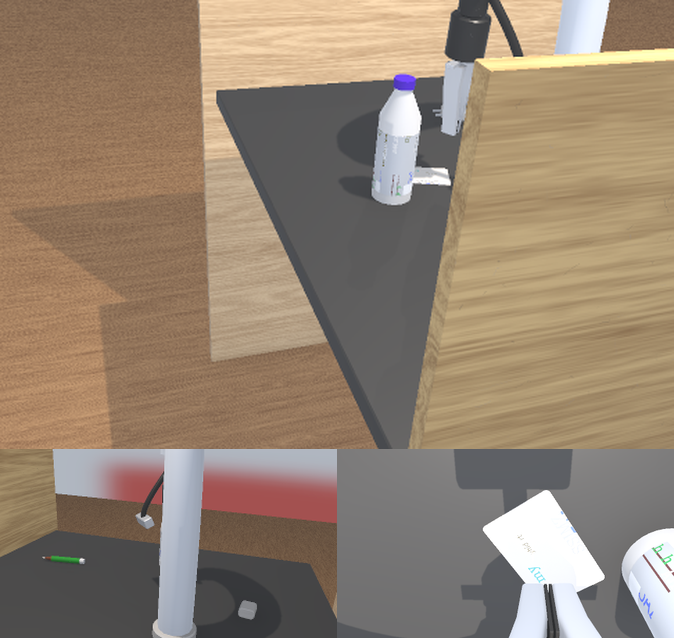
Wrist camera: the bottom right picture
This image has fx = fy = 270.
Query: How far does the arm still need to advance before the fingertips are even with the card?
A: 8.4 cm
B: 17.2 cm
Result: A
